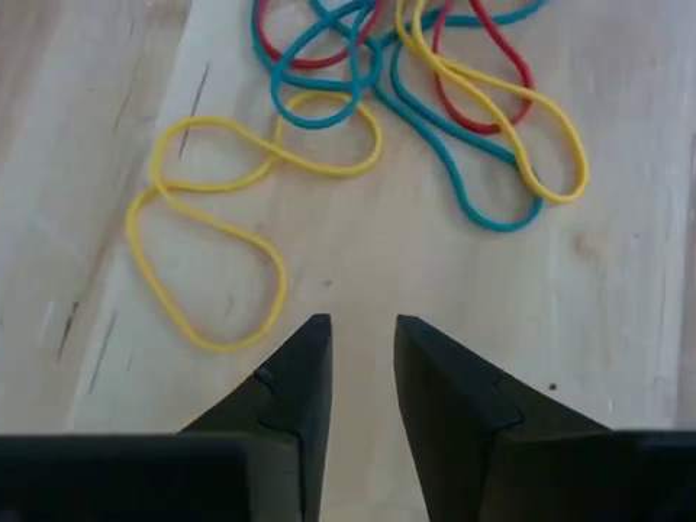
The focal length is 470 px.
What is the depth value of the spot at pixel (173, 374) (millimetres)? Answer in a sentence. In this image, the depth of the spot at pixel (173, 374) is roughly 139 mm.
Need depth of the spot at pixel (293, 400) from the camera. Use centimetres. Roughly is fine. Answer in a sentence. The camera sees the spot at pixel (293, 400) at a depth of 7 cm.
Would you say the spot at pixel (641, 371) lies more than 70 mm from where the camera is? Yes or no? yes
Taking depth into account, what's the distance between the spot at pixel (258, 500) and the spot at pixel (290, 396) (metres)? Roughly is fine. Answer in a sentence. Going straight from the spot at pixel (258, 500) to the spot at pixel (290, 396) covers 0.03 m.
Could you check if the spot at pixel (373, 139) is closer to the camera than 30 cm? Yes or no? yes
